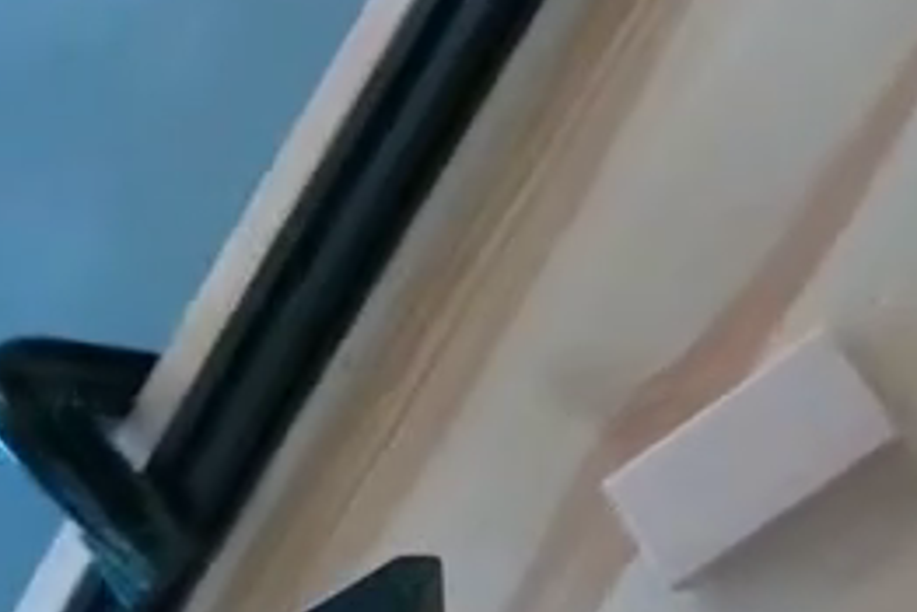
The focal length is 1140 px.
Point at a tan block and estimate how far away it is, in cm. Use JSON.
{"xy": [754, 456], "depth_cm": 24.6}
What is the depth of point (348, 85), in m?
0.288
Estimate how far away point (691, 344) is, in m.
0.268
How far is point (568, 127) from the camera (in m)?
0.281
